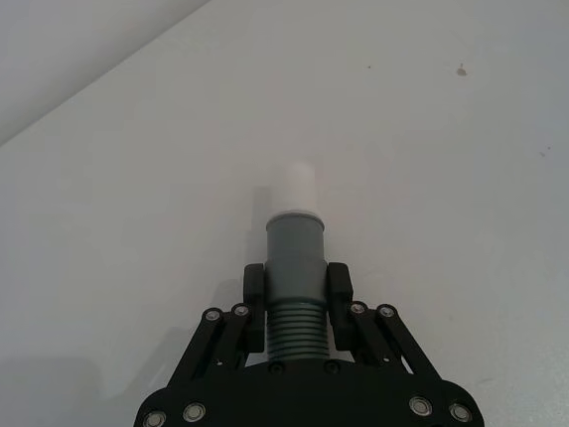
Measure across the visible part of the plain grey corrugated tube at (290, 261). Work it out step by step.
True span ≈ 2.3 cm
Edge pixels: (266, 262), (324, 260)
Apparent span = √((324 − 266)² + (262 − 260)²) = 58 px
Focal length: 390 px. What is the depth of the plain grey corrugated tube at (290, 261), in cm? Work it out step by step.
Depth = focal length × true span / apparent span = 390 × 2.3 / 58 = 15.5 cm
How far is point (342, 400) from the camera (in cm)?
9.6
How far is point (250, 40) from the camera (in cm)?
22.9
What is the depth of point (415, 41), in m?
0.229
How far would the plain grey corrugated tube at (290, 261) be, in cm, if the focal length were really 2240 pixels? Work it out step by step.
Depth = focal length × true span / apparent span = 2240 × 2.3 / 58 = 88.8 cm
